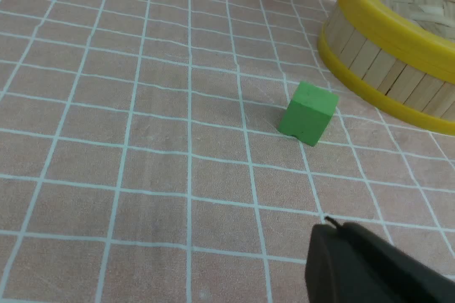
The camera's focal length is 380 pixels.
To grasp the green cube at [308, 113], what opening width is needed?
=> The estimated width of the green cube at [308, 113] is 35 millimetres.
closest to cam between the green cube at [308, 113] and the basket at [387, 71]?
=> Of the two, the green cube at [308, 113] and the basket at [387, 71], the one nearest the camera is the green cube.
